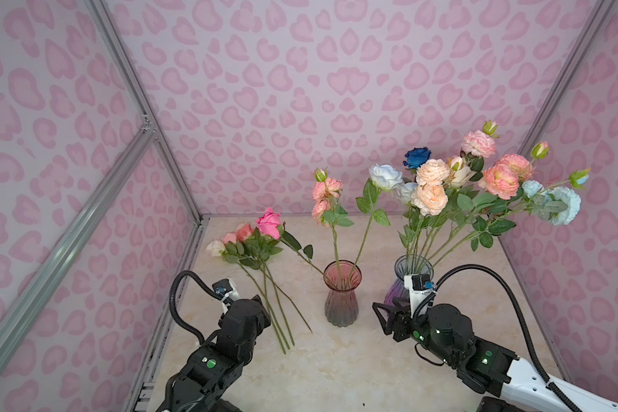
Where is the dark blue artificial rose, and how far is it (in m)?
(414, 158), 0.761 m
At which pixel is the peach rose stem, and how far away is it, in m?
(430, 198), 0.666 m
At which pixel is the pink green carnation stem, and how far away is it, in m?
(506, 179), 0.605 m
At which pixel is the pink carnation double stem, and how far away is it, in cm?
(475, 144), 67.6 cm
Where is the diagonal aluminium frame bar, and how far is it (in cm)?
(142, 140), 88.6 cm
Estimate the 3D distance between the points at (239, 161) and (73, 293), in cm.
61.4
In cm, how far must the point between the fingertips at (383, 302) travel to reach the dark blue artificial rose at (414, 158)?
36.0
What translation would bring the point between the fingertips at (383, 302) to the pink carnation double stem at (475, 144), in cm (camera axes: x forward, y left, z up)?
-7.2, -18.9, 35.7
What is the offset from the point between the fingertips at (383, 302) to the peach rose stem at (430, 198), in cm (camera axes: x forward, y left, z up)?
-8.2, -8.6, 23.9
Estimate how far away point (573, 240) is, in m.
0.88
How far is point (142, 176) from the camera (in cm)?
94.2
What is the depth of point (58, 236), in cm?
64.8
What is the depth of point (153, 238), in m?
1.01
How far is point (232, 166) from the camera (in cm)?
110.4
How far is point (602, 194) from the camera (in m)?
0.78
